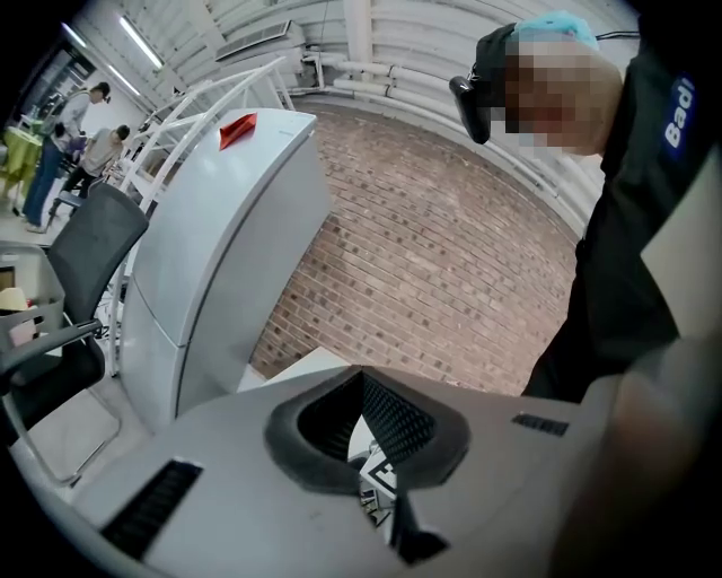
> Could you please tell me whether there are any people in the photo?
Yes, there are people in the photo.
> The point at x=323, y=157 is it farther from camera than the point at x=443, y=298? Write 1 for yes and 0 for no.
1
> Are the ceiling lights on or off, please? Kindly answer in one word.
On
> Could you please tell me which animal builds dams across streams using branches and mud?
The beaver
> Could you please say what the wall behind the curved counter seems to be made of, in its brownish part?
Brick, by the look of it
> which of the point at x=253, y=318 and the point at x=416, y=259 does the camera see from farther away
the point at x=416, y=259
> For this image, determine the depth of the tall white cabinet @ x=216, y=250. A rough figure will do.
about 15 in
